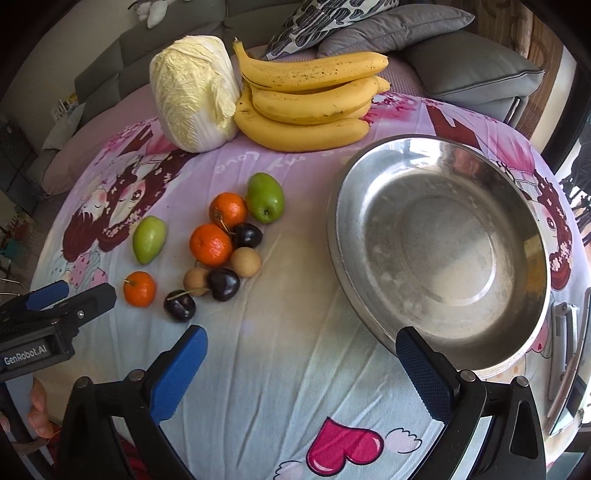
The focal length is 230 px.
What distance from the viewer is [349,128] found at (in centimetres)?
23.7

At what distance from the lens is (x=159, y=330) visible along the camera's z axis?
0.592 ft

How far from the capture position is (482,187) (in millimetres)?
188

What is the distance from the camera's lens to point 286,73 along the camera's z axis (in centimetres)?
18.9

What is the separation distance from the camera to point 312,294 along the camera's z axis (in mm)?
179

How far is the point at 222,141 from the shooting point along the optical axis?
10.55 inches

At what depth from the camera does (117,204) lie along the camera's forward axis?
0.275m

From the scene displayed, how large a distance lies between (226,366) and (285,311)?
67mm

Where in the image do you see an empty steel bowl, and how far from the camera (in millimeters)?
[439, 247], 181 millimeters

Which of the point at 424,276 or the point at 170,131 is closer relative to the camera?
the point at 424,276

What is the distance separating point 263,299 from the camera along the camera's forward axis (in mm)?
183

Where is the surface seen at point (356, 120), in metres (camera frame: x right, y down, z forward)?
(0.071, -0.175, 0.240)

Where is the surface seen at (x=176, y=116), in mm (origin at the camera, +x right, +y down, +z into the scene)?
(-146, -170, 199)

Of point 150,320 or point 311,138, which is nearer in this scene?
point 150,320

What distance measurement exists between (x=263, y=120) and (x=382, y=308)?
24.3 centimetres

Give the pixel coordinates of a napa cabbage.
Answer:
[194,92]

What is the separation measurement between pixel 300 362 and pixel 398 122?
32.9 cm

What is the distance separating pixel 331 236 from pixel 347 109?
167mm

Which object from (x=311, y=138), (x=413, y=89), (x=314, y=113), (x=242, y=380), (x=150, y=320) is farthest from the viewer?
(x=413, y=89)
